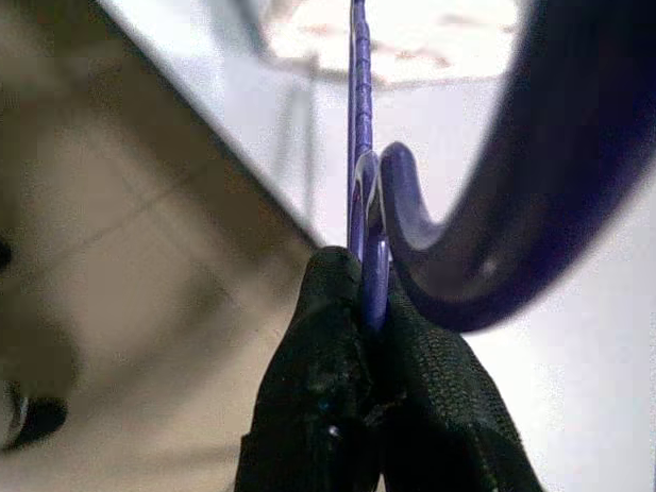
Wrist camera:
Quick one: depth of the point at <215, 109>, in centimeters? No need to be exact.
~25 cm.
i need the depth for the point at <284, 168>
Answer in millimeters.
~257 mm.
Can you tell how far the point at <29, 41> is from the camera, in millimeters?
~942 mm.
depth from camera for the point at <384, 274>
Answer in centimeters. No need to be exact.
~8 cm.
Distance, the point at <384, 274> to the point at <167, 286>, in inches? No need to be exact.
~35 in.
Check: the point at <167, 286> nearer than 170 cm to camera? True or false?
True.
